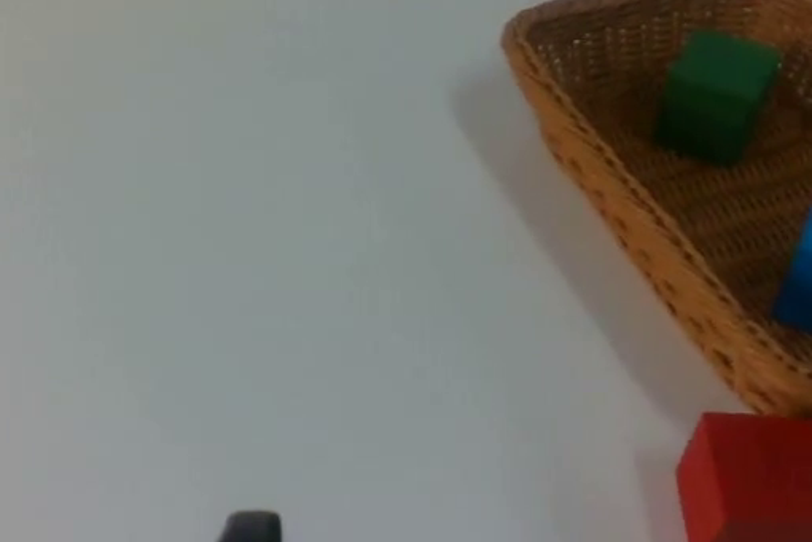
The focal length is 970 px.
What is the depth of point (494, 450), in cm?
45.1
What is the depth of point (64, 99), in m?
0.63
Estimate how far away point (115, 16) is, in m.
0.69
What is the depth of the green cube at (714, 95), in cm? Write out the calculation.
Actual span: about 6.7 cm
Edges: (694, 157), (734, 38)
Span in pixels = sqrt((734 - 694)^2 + (157 - 38)^2) = 126 px
Depth = focal length * actual span / span in pixels = 970 * 6.7 / 126 = 51.6 cm
